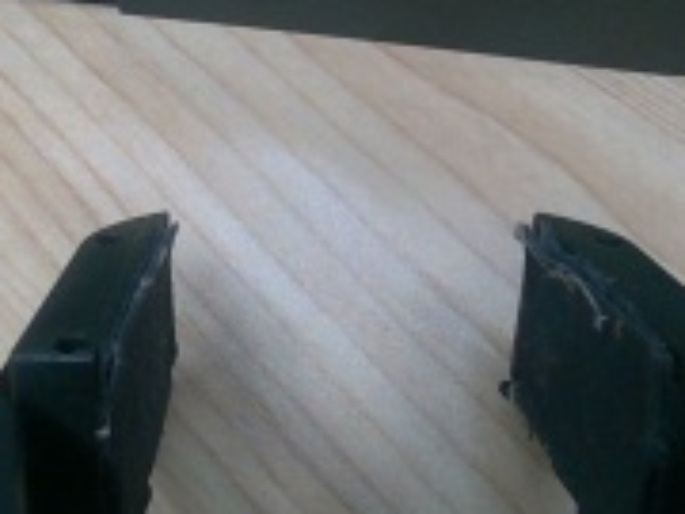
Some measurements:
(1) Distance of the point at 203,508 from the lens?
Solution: The point at 203,508 lies at roughly 10.1 cm from the camera.
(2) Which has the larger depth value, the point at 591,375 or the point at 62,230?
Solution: Comparing the point at 62,230 and the point at 591,375, the more distant object is the point at 62,230.
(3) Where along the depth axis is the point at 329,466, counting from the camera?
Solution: The camera's distance to the point at 329,466 comes out to 10.5 cm.
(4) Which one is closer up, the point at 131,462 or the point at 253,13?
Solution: From the camera's viewpoint, the closer of the point at 131,462 and the point at 253,13 is the point at 131,462.
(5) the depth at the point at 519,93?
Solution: The range from the camera to the point at 519,93 is 13.6 cm.
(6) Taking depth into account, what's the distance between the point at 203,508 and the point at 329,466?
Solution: From the point at 203,508 to the point at 329,466 it is 1.6 cm.
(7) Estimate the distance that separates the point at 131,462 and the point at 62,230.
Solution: The point at 131,462 and the point at 62,230 are 5.8 cm apart.
